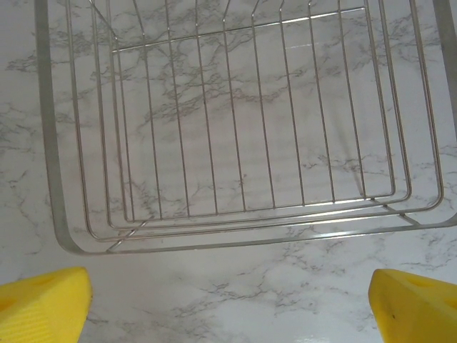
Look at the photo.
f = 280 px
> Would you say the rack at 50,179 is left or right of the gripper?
left
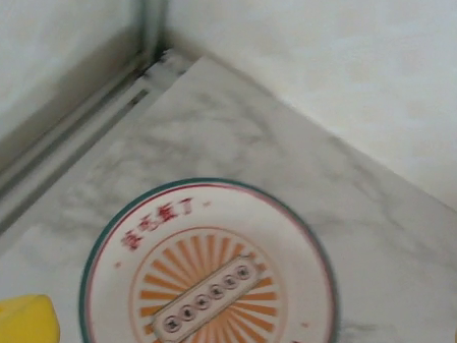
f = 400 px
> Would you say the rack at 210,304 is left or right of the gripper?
left
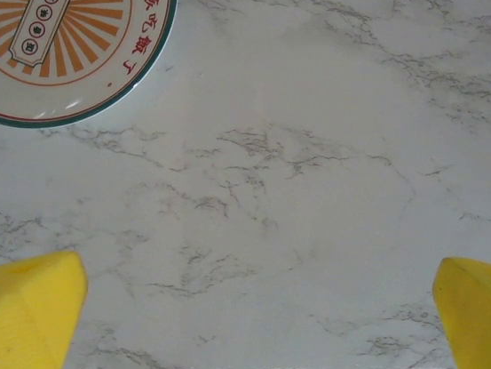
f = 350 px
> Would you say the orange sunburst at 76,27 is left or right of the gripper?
left
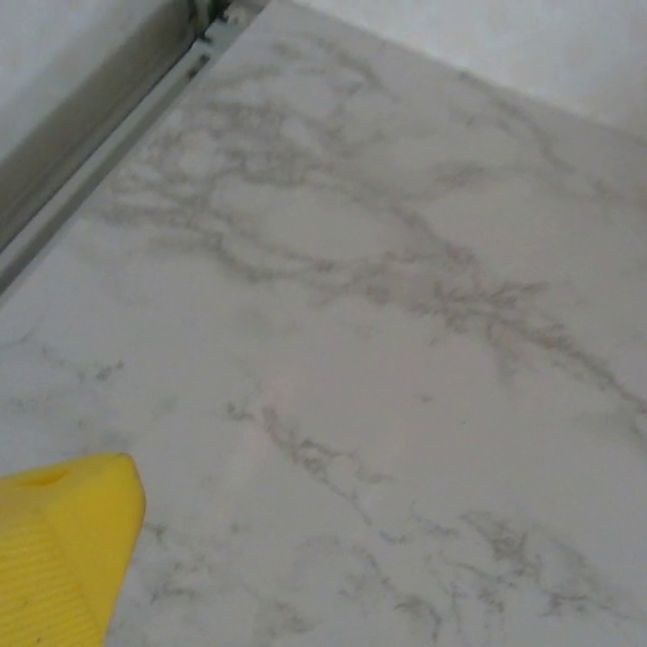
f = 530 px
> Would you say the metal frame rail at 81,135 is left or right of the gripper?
left
